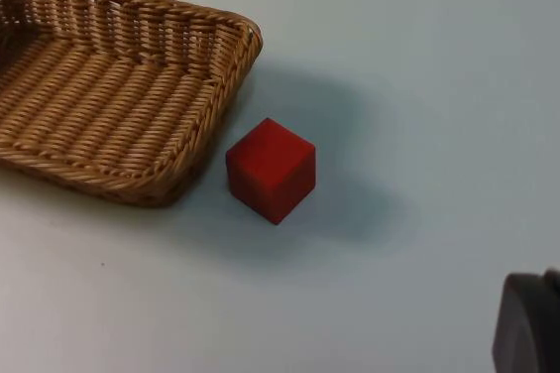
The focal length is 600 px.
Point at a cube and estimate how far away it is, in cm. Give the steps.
Location: (272, 170)
Endpoints: (235, 144), (308, 194)
Apparent span = √((308 − 235)² + (194 − 144)²) = 88 px
Real span ≈ 6.9 cm
Depth = focal length × real span ÷ apparent span = 600 × 6.9 ÷ 88 = 47.0 cm
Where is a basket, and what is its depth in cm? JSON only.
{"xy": [147, 20], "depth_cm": 54.4}
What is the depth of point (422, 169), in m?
0.49
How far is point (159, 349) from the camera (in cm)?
39.3
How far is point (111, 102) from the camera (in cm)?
53.4
